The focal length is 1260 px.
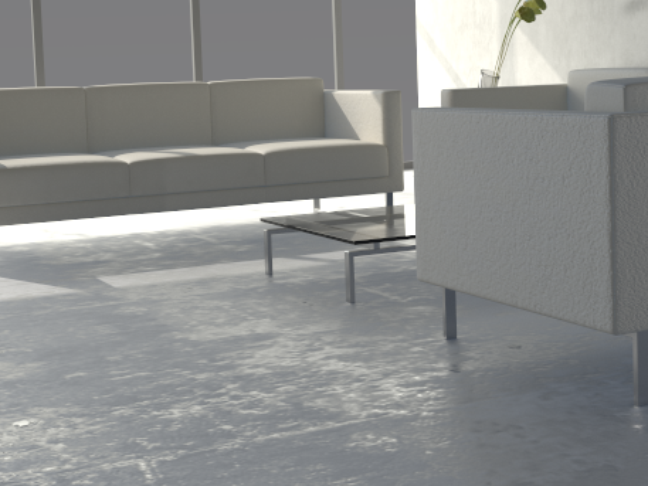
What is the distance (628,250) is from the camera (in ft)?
8.11

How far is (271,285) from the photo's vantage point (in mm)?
4115

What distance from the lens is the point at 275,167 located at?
16.9ft

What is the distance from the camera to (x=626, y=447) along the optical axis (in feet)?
7.52

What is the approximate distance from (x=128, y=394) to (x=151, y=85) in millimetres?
2925

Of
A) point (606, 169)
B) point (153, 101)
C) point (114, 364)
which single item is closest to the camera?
point (606, 169)

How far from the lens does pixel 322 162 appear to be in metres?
5.25

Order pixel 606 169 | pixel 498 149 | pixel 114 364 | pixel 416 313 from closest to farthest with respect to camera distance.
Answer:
1. pixel 606 169
2. pixel 498 149
3. pixel 114 364
4. pixel 416 313

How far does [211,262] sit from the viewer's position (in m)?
4.65

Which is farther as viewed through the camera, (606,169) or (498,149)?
(498,149)

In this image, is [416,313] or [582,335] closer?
[582,335]

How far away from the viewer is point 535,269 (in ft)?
8.88

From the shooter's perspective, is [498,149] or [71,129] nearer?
[498,149]

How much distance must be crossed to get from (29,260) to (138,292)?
3.20 ft

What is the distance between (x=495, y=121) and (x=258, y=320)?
3.51ft

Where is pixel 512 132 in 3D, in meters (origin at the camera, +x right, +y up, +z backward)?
(0.41, 0.24, -2.73)

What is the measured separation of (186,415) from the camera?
262cm

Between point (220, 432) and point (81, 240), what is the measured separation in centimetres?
306

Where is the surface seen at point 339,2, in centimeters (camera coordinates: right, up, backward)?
(10, 155, -800)

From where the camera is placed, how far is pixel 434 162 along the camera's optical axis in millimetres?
3052

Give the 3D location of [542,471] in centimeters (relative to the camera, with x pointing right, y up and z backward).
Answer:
(38, -39, -218)

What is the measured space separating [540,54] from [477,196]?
3316mm

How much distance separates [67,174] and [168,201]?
1.38 ft
